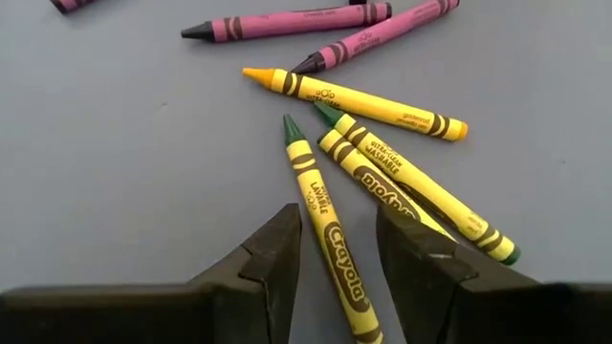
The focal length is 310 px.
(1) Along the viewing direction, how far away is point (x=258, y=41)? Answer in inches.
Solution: 4.9 inches
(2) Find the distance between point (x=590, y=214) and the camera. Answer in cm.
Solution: 11.7 centimeters
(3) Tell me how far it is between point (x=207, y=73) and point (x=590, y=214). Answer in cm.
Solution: 15.4 centimeters
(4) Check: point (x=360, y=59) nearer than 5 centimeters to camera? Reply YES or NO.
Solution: NO
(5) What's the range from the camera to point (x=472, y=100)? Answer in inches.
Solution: 5.0 inches
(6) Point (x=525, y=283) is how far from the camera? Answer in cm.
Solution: 5.7 centimeters
